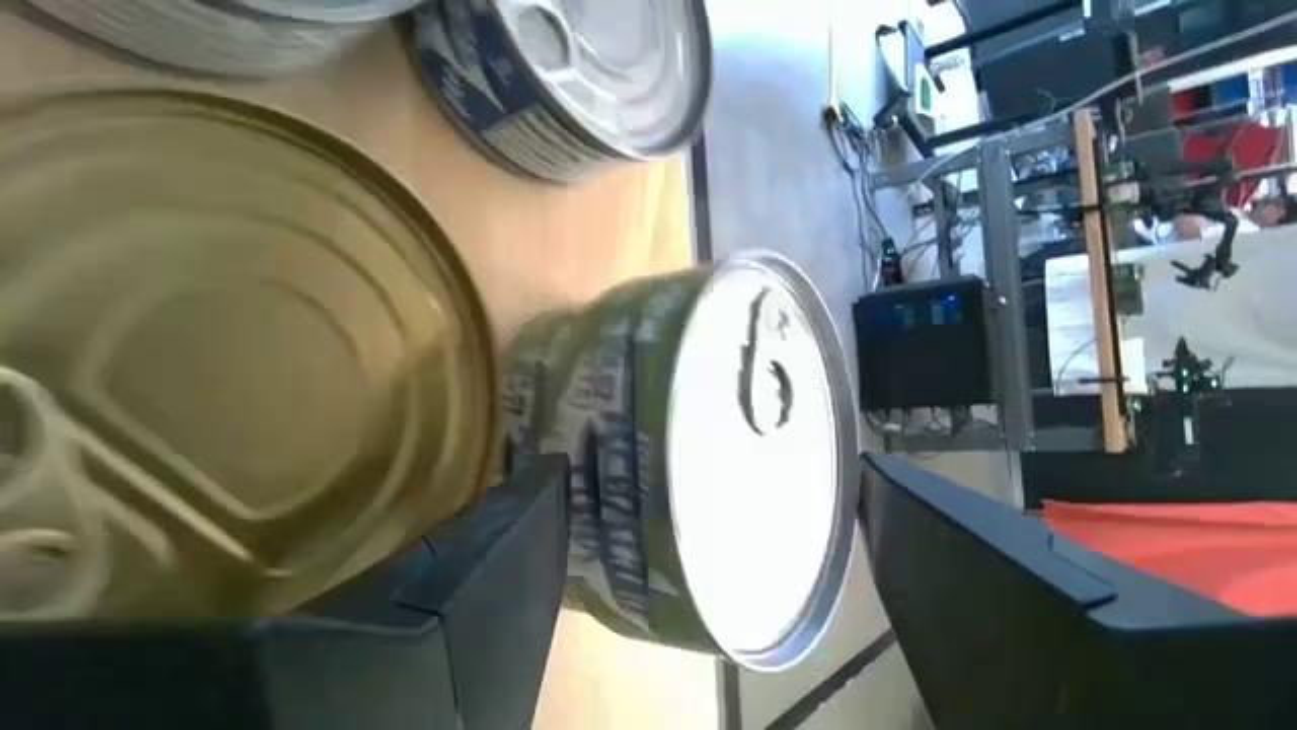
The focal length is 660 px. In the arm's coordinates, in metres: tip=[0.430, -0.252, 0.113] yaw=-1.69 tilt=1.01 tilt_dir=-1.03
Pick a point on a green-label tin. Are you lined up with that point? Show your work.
Green-label tin: pixel (700, 487)
Going straight down, the gripper lands at: (684, 478)
Offset right in the image ≈ 0.005 m
Offset up in the image ≈ -0.001 m
Image right, in the arm's axes = (cos(yaw), sin(yaw)) = (cos(-1.69), sin(-1.69)) = (-0.119, -0.993)
Image up, in the arm's axes = (-sin(yaw), cos(yaw)) = (0.993, -0.119)
Move = offset right * image right + offset up * image up = 0.005 * (-0.119, -0.993) + (-0.001) * (0.993, -0.119) = (-0.002, -0.005) m
Target = tip + move = (0.430, -0.252) + (-0.002, -0.005) = (0.428, -0.257) m
Length of the move = sqrt((-0.002)^2 + (-0.005)^2) = 0.005 m
Lined up (within 0.02 m)? 0.005 < 0.02, so yes
